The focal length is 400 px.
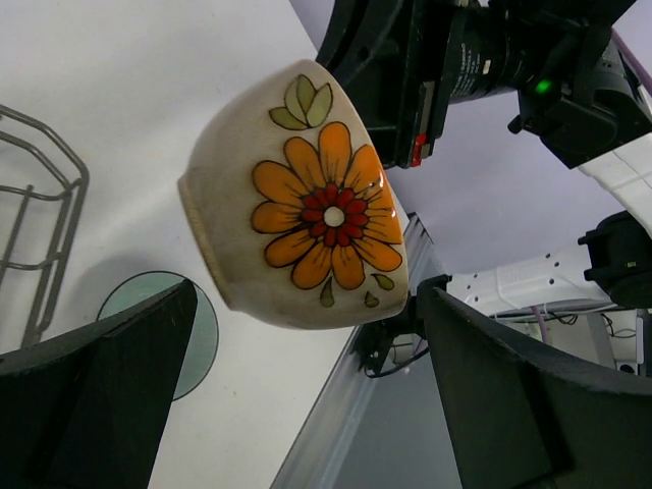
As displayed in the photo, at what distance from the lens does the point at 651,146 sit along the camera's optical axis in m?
0.279

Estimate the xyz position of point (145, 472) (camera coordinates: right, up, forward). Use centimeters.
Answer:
(-5.0, -6.3, 11.1)

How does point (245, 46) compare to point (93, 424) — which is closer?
point (93, 424)

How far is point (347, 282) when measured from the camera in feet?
0.441

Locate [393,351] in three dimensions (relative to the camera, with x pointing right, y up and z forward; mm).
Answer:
(120, -181, 689)

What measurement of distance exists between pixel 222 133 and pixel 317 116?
3.4cm

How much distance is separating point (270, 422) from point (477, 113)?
2.006 feet

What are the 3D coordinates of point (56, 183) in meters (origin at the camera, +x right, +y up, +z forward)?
(-0.244, 0.058, 0.359)

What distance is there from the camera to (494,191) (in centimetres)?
78.2

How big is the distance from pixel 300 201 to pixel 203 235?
0.121 ft

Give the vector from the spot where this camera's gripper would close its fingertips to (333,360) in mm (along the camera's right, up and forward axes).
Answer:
(19, -148, 436)

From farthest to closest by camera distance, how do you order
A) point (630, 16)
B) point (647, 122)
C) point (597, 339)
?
point (597, 339) → point (630, 16) → point (647, 122)

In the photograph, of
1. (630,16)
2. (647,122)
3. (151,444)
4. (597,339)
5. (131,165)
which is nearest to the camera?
(151,444)

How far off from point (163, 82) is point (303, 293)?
43.6 cm

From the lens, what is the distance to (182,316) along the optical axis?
0.137 m

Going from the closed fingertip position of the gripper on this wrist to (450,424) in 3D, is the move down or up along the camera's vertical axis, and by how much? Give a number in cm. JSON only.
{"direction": "down", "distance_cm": 3.5}

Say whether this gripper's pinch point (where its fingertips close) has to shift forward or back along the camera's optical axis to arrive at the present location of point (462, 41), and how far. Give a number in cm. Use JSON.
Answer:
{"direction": "forward", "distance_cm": 6.6}

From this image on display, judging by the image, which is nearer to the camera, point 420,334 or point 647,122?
point 647,122

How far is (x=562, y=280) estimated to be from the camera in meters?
0.469

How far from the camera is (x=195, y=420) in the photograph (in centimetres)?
40.7

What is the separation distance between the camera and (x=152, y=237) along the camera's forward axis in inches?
16.40

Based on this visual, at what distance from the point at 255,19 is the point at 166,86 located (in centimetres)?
23.8

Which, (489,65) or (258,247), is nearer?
(258,247)

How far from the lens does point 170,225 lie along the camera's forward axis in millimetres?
436

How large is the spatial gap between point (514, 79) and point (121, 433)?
28.1cm

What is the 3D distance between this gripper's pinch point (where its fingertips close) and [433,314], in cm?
4.5

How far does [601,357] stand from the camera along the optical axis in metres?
0.808
